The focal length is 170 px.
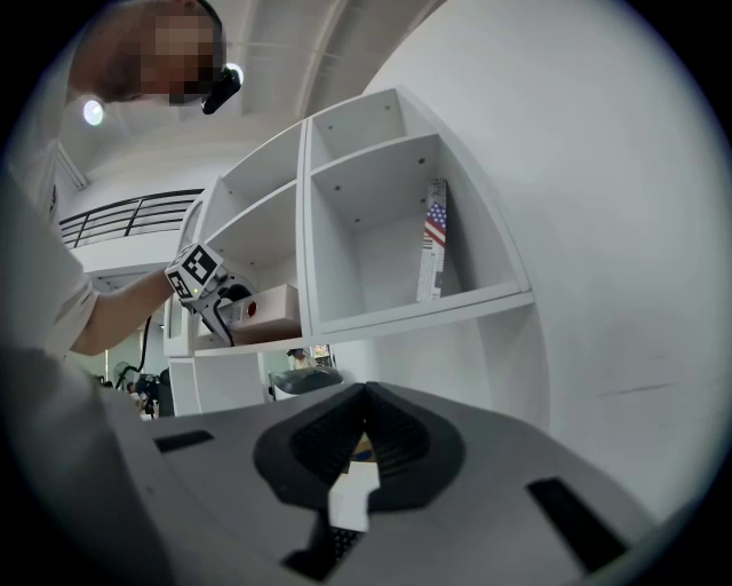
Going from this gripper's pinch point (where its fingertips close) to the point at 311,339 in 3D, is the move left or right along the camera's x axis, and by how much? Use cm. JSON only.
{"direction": "left", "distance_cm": 7.0}

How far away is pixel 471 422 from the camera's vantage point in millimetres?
52

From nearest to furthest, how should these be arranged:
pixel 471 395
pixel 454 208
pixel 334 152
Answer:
pixel 454 208 → pixel 471 395 → pixel 334 152

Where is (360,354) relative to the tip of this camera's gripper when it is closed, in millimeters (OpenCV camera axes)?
(-13, 130, 389)

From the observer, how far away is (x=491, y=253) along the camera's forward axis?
210mm

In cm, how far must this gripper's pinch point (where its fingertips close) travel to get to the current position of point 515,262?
20.9

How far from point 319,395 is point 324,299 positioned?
177mm

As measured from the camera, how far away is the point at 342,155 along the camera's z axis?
1.690ft

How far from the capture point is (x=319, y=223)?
0.966ft

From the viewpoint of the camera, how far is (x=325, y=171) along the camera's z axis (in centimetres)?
29.3

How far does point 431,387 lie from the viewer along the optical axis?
0.42 m

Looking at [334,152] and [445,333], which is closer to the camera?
[445,333]

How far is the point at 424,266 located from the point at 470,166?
17.3 cm

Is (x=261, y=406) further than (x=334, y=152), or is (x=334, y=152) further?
(x=334, y=152)

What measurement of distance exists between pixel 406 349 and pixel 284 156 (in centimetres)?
75.8

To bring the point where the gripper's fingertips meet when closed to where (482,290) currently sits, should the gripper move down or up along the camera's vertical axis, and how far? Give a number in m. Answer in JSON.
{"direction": "up", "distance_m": 0.056}

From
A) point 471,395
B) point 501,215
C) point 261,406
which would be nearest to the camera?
point 261,406

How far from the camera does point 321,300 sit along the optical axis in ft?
0.81

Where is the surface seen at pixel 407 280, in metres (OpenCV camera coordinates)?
(0.105, -0.031, 0.445)

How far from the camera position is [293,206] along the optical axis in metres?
0.36

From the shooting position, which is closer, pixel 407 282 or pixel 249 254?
pixel 407 282

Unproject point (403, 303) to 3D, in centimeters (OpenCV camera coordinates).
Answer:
(9.2, 2.9, 43.9)

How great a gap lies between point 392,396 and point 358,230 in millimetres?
485

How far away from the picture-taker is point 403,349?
46.2 centimetres

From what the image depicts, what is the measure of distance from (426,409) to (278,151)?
2.445 ft

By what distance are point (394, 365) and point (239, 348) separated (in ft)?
1.25

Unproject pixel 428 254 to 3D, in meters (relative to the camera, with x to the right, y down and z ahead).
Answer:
(0.100, -0.063, 0.272)
